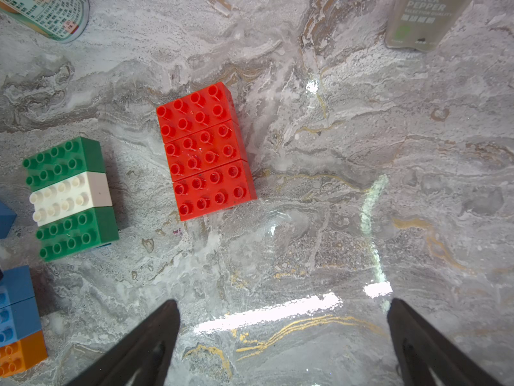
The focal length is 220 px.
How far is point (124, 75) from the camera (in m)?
0.24
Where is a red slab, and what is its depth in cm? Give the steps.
Location: (220, 188)
Opposite edges: (177, 202), (251, 177)
Span in pixels = sqrt((251 - 177)^2 + (202 - 177)^2) = 78 px
True span: about 6.6 cm
Distance = focal length * true span / span in pixels = 220 * 6.6 / 78 = 18.6 cm
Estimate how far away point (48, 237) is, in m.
0.20
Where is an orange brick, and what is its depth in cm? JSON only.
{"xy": [27, 351], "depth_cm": 21.4}
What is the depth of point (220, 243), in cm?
21.6
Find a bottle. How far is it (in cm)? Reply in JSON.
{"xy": [57, 18], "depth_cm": 22.8}
